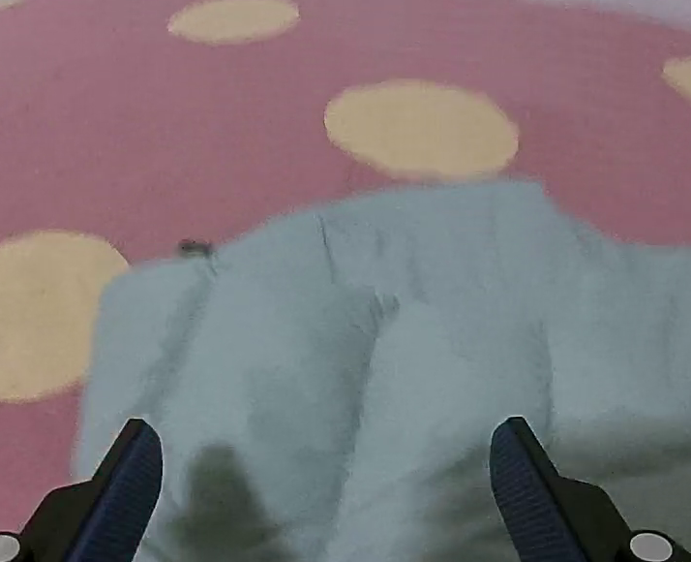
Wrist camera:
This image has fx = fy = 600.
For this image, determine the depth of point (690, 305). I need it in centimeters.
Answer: 21.1 cm.
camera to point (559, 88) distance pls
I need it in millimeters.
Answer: 372 mm.
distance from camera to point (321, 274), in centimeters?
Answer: 21.6 cm.
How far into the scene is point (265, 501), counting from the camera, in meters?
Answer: 0.157 m.
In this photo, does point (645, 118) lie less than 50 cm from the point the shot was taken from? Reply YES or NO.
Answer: YES.
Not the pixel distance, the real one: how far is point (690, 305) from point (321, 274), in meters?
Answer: 0.147 m.
